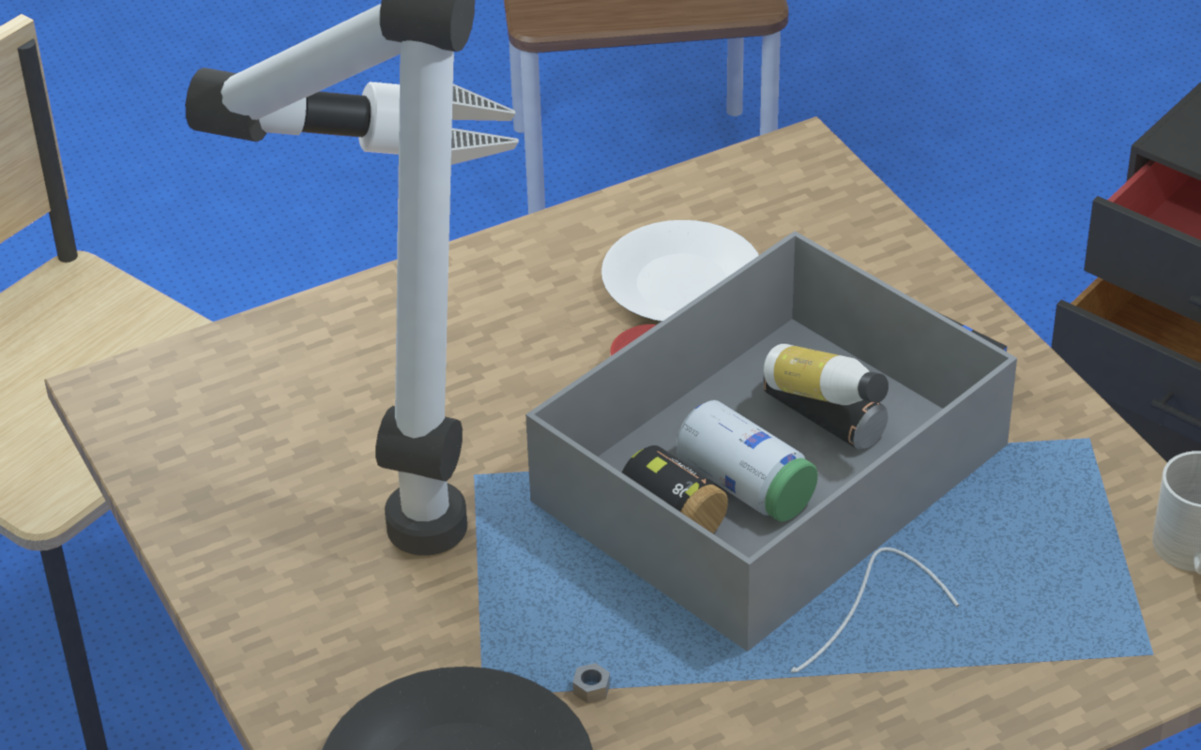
### need distance point x=520, y=617 to the jar seen at x=678, y=486
I need it in m. Leave out the unit.
0.20

### How far off is the jar seen at x=678, y=486 from whoever took this picture (m)? Leave out the unit.
2.60

### Is point x=520, y=617 nearer than 1 metre to the camera or not?
No

### Along the viewing direction, how far away is point x=339, y=385 (m)? Leave out the unit.
2.82

